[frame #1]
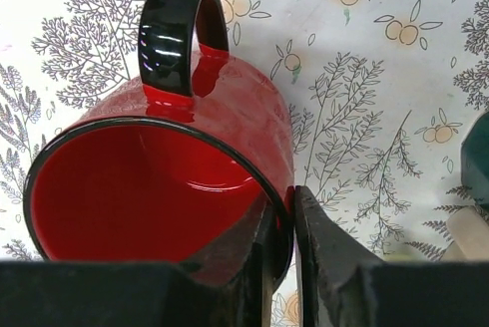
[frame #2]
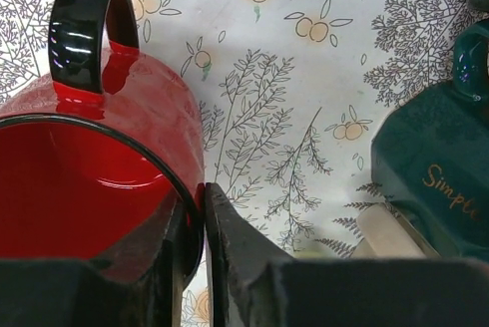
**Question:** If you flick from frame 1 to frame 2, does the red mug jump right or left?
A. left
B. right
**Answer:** A

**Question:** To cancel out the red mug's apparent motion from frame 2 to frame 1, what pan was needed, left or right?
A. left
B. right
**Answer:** B

